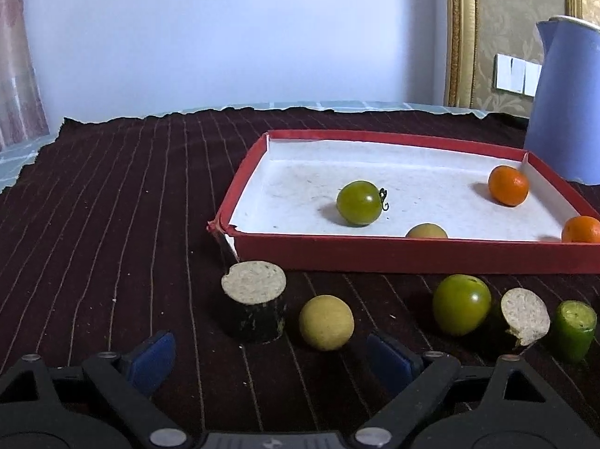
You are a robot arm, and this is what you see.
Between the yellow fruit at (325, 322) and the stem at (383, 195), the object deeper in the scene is the stem.
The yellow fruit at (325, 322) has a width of 2.7 cm.
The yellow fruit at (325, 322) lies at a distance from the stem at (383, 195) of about 13.1 cm.
